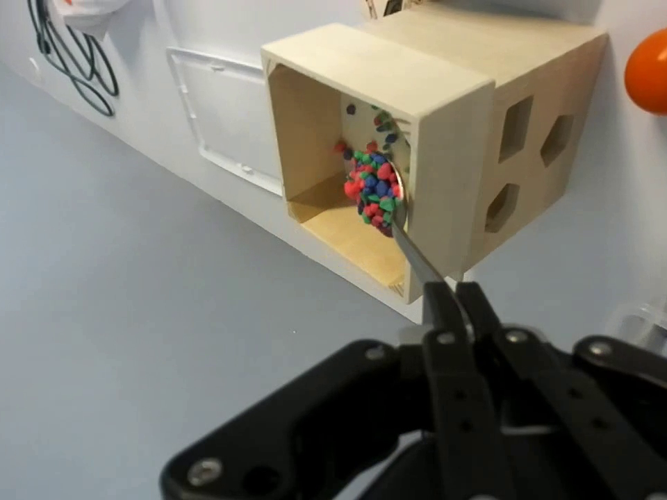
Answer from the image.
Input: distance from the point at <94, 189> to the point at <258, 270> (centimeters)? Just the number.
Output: 59.3
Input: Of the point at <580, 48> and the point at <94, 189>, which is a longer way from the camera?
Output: point at <94, 189>
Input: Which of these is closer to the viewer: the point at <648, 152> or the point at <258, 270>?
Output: point at <648, 152>
